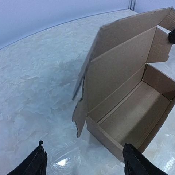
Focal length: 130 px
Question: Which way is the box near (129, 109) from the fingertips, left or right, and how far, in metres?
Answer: 0.093 m right

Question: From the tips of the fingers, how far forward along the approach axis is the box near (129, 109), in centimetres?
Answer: 13.5 cm

